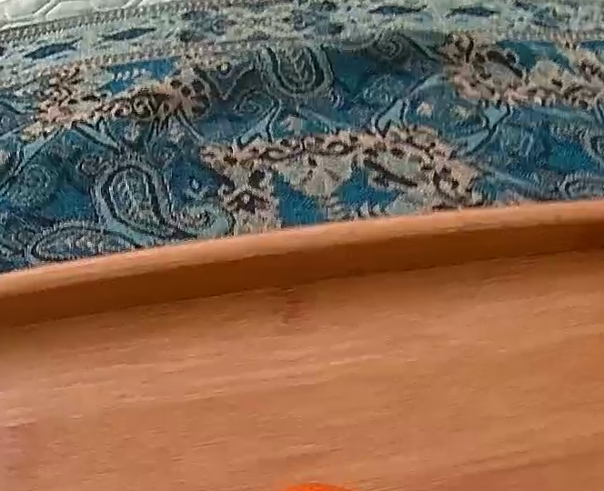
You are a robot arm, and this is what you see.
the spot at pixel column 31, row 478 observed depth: 18.5 centimeters.
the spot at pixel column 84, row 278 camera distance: 22.3 centimeters.
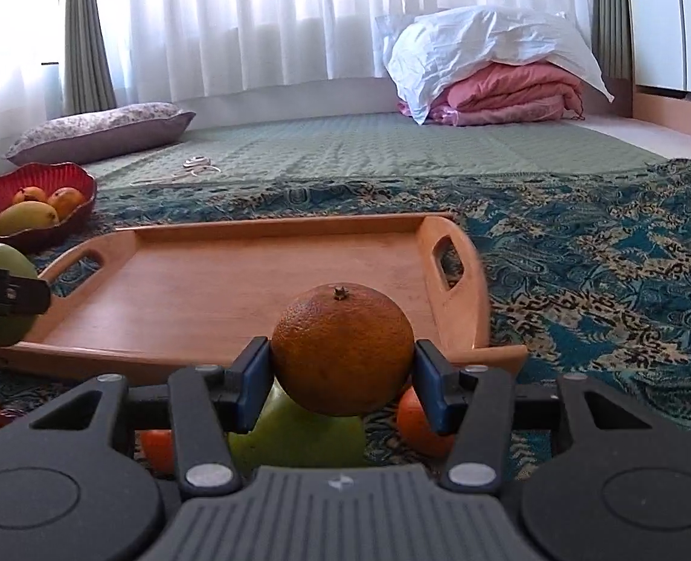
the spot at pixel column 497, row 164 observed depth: 80.2 centimeters.
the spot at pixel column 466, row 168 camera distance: 79.0 centimeters.
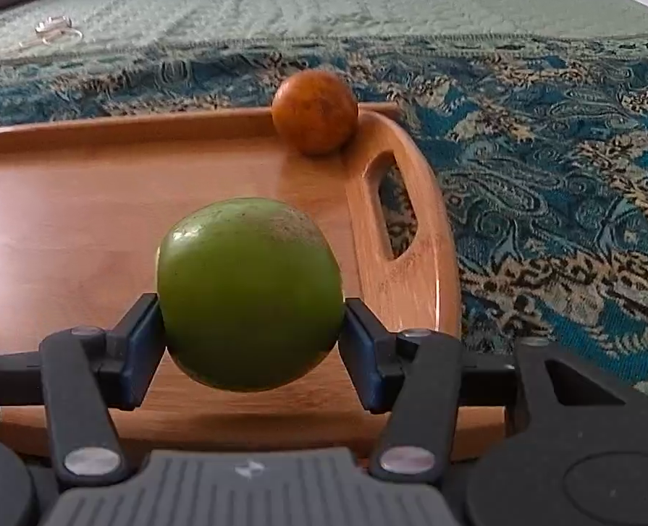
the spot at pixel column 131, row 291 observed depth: 23.4 centimeters.
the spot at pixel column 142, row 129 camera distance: 35.1 centimeters.
